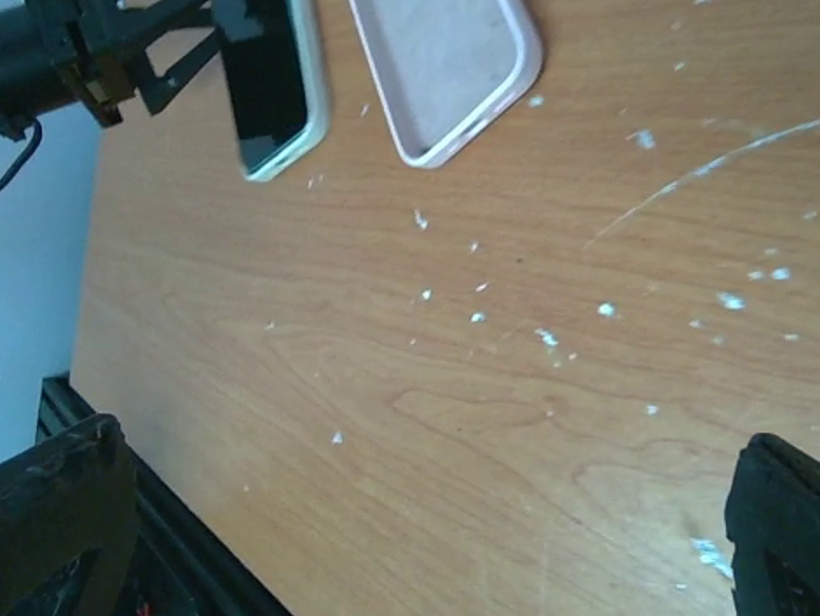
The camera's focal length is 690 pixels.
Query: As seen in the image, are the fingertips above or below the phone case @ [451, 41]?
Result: The fingertips appear below the phone case @ [451, 41] in the image.
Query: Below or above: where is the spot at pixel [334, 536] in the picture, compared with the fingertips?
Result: The spot at pixel [334, 536] appears below the fingertips in the picture.
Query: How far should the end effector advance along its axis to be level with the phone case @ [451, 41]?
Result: It's 21.2 cm.
